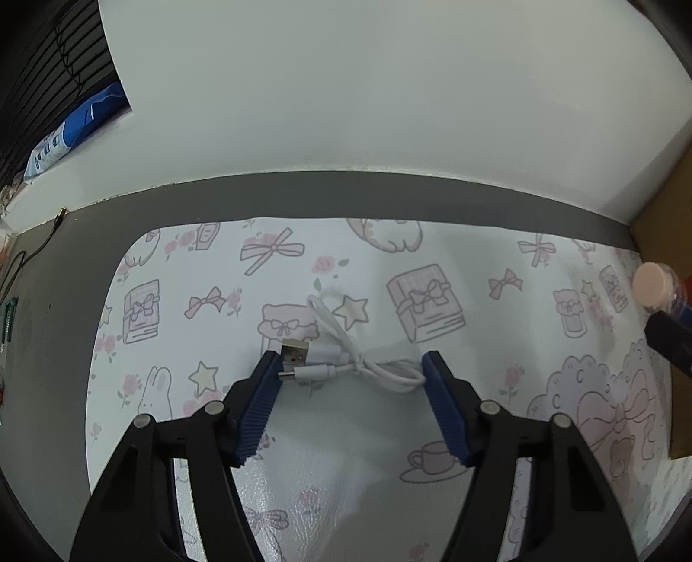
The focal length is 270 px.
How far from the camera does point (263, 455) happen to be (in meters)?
0.103

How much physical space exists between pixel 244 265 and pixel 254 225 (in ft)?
0.100

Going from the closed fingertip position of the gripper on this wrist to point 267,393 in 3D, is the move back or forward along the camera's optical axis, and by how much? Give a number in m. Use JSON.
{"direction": "back", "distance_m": 0.035}

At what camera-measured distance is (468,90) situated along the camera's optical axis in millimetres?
120

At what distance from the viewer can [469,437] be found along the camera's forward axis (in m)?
0.063

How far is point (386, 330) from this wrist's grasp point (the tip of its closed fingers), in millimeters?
21

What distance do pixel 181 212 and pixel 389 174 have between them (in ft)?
0.540

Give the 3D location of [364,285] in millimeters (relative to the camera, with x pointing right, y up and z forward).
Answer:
(7, 0, 144)

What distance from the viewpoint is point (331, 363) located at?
122 mm

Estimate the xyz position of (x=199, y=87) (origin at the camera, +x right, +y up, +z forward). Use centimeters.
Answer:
(-9.9, 12.8, 11.4)

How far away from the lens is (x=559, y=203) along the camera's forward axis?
0.186 meters

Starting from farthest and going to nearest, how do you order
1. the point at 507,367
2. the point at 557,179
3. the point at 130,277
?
the point at 557,179, the point at 130,277, the point at 507,367

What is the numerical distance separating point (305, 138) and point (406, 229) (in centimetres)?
9.5

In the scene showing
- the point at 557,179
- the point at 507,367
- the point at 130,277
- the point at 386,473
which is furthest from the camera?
the point at 557,179

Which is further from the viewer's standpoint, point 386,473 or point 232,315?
point 232,315

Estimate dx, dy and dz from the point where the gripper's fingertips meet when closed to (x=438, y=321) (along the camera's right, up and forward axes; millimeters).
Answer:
(46, 15, 5)

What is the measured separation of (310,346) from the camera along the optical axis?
0.122 meters

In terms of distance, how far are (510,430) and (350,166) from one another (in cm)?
19.0

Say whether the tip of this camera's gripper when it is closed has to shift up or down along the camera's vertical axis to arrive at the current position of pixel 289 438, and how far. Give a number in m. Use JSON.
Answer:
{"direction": "down", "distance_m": 0.037}

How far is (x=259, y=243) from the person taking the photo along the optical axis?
6.14 inches

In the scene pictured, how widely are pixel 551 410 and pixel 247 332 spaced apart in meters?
0.180

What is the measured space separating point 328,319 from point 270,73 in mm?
149

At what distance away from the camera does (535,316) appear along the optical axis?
136 mm

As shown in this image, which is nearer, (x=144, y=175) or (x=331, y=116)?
(x=331, y=116)

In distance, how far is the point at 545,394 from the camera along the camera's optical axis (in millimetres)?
115

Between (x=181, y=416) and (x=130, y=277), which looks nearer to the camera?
(x=181, y=416)

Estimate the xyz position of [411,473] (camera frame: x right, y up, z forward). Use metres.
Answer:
(0.028, -0.089, 0.101)
